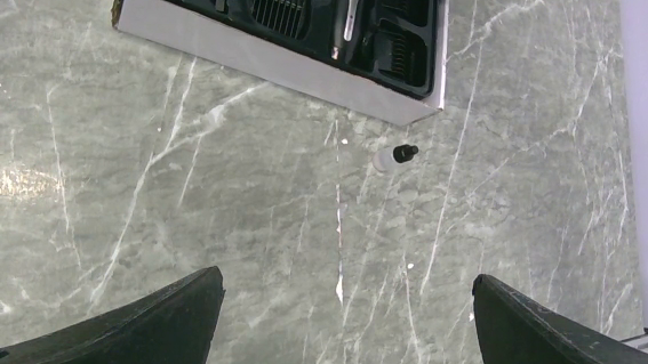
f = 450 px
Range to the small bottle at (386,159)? 43.3 centimeters.
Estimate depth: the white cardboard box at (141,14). 30.1 centimeters.
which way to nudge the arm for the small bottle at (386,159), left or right Right.
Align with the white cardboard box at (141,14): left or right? Left.
